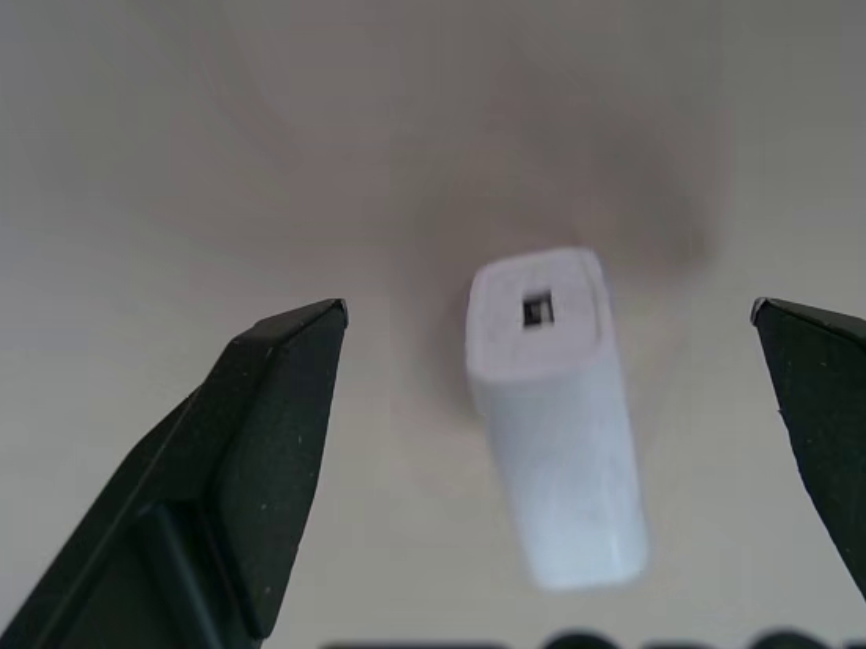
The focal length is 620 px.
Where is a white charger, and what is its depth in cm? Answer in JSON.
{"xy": [552, 429], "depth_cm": 9.8}
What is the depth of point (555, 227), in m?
0.117
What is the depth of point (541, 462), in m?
0.102
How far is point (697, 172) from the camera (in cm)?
11.1
